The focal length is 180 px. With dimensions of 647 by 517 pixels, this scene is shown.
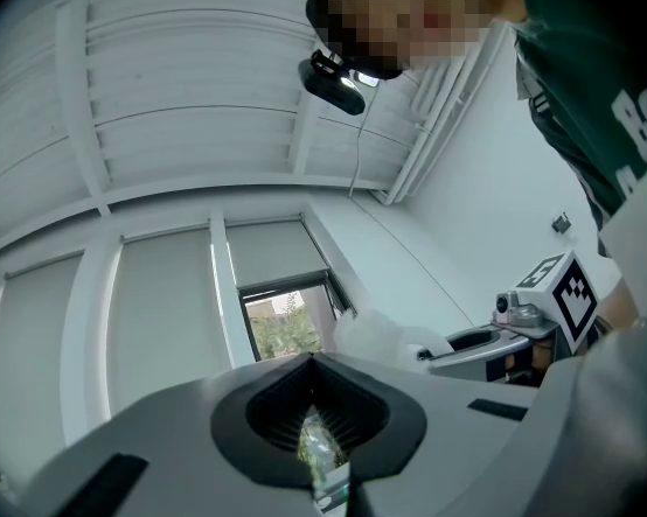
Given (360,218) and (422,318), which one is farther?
(360,218)

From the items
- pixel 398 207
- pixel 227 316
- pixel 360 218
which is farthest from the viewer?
pixel 398 207

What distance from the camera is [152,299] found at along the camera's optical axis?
2.479 ft

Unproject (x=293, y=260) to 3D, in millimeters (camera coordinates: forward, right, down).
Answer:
(1316, -225, 17)

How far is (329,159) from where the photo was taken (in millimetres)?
1678

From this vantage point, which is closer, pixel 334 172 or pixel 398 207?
pixel 334 172

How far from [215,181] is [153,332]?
110.2cm

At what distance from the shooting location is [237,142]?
1159mm

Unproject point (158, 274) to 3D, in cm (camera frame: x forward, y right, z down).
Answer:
(85.8, -106.1, 9.2)

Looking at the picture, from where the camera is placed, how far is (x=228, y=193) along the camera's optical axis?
130.9 centimetres

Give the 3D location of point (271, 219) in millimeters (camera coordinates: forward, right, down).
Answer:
(1515, -460, -349)

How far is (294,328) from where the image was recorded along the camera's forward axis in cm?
117.0

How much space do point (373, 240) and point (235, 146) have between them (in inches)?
53.48

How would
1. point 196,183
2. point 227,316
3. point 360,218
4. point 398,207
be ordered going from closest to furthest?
point 227,316, point 196,183, point 360,218, point 398,207

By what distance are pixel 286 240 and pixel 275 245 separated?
0.379ft

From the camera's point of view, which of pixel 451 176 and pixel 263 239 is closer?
pixel 263 239

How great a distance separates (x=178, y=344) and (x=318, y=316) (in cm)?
94.8

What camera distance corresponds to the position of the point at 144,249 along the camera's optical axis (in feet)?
3.016

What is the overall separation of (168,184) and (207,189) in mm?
342

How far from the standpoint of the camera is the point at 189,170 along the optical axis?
1.105 metres

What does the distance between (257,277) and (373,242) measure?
0.951 meters

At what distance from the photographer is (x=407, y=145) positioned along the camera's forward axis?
1.917 m

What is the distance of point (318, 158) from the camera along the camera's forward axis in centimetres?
161.5
